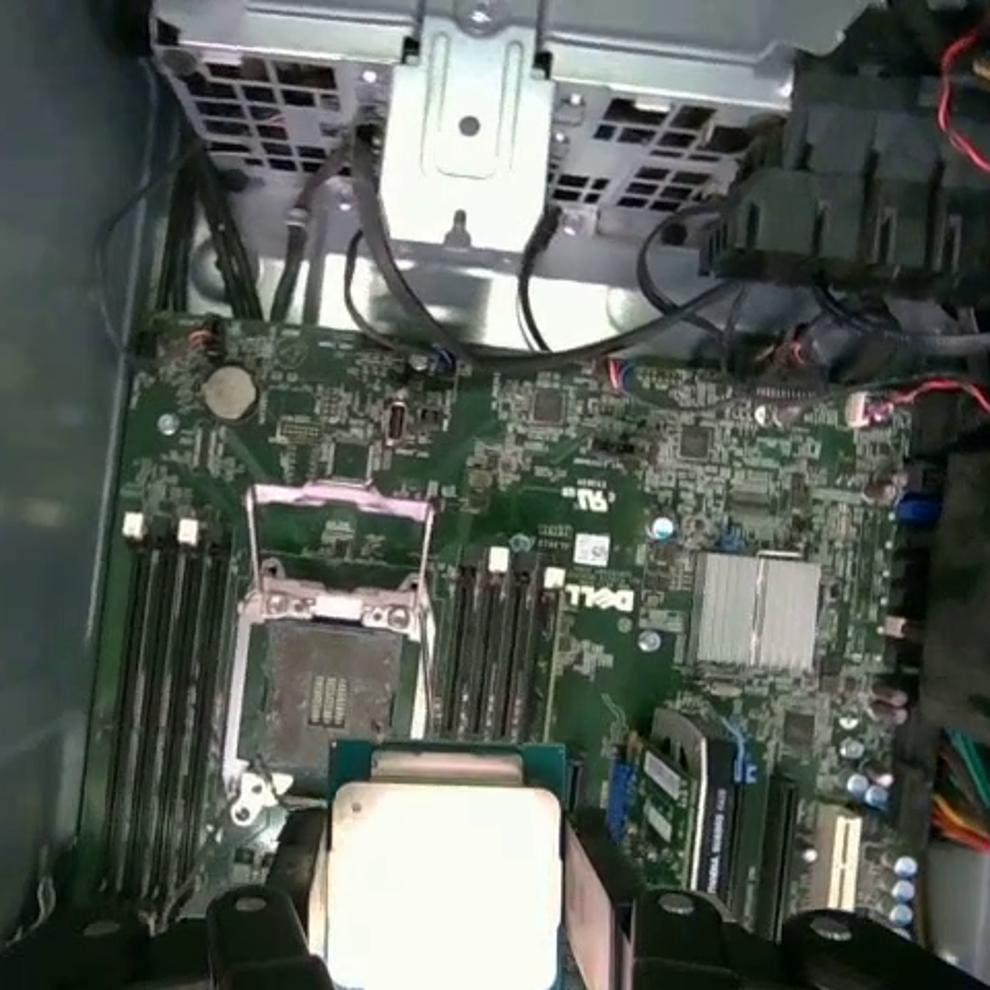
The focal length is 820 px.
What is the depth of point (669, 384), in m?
0.319
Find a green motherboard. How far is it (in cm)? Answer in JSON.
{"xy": [634, 582], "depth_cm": 31.8}
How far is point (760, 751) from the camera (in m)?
0.315
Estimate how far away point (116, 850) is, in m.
0.313
